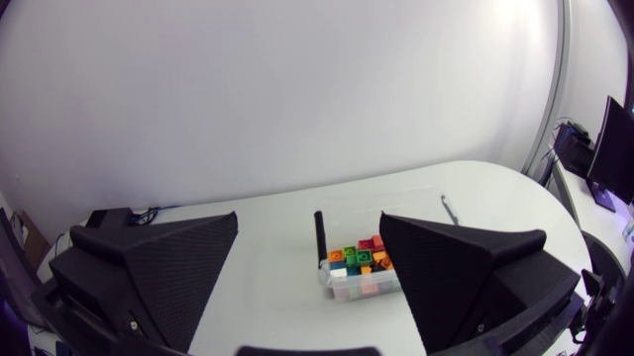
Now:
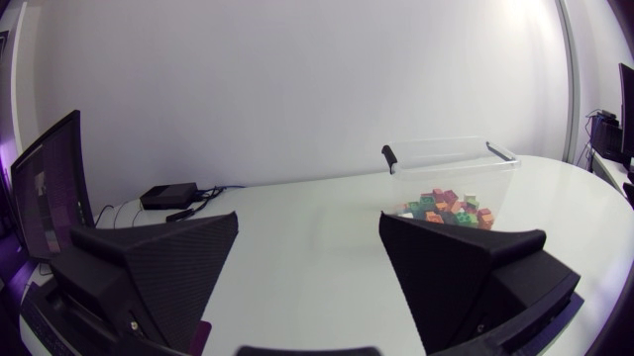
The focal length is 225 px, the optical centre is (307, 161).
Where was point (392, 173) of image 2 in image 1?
[324, 269]
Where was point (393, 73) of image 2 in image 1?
[340, 80]
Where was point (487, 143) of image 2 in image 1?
[444, 196]
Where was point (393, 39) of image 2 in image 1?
[345, 35]
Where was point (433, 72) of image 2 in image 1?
[391, 77]
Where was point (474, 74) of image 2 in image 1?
[441, 78]
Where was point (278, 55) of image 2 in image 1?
[192, 65]
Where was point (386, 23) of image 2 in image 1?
[338, 14]
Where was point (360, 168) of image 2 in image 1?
[298, 183]
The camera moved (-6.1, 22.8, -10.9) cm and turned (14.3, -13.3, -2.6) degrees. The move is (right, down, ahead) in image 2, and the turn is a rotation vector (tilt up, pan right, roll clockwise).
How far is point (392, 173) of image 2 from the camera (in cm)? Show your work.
In image 1: (324, 269)
Lens distortion: too large to triangulate
Estimated depth ≈ 36.9 cm
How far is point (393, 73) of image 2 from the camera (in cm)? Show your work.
In image 1: (340, 80)
Lens distortion: too large to triangulate
Estimated depth ≈ 67.2 cm
